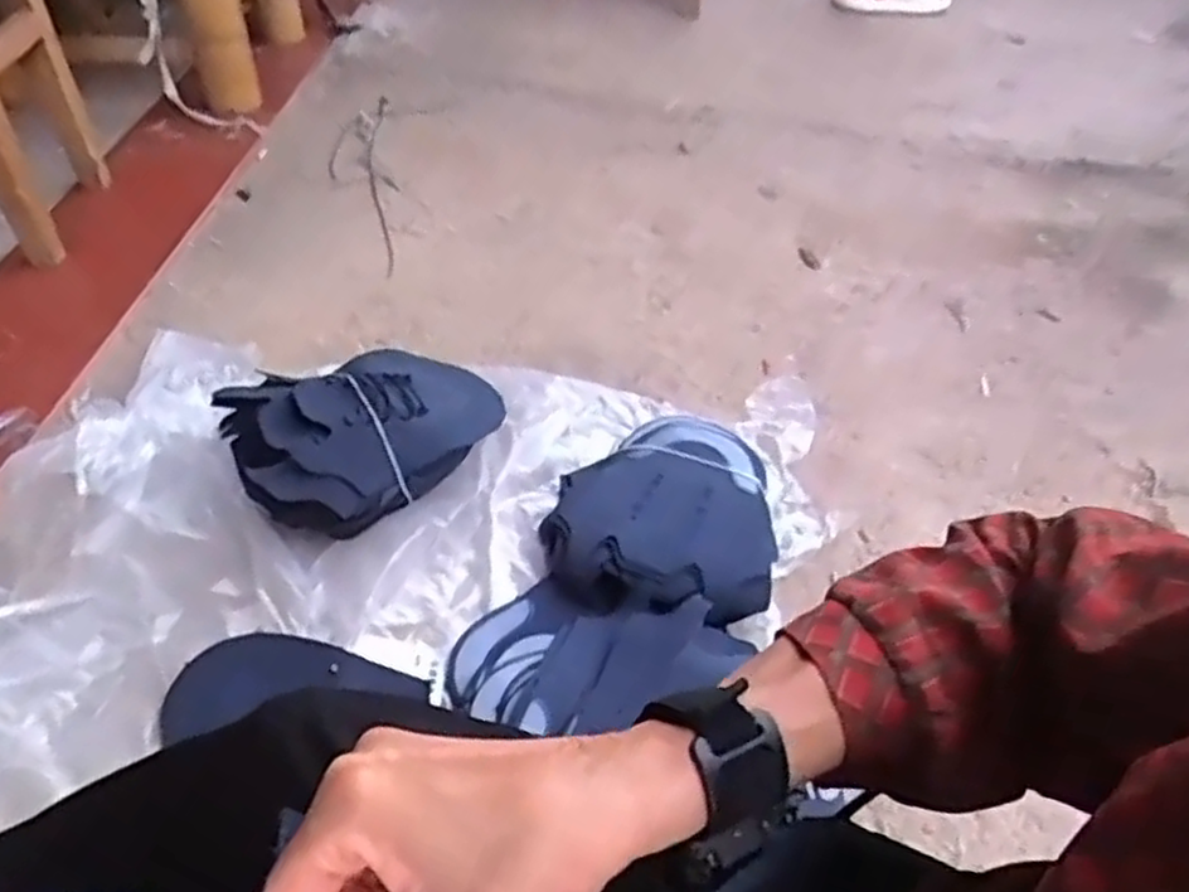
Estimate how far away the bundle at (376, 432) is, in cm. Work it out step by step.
Endpoints: (237, 473), (504, 406)
True span ≈ 28.7 cm
Apparent span = √((504 − 237)² + (473 − 406)²) = 275 px
Focal length ≈ 920 px
Distance from the camera = focal length × true span ÷ apparent span = 920 × 28.7 ÷ 275 = 96.0 cm
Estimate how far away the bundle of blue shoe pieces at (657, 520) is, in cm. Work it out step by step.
Endpoints: (539, 529), (773, 529)
True span ≈ 25.0 cm
Apparent span = 773 − 539 = 234 px
Distance from the camera = focal length × true span ÷ apparent span = 920 × 25.0 ÷ 234 = 98.3 cm
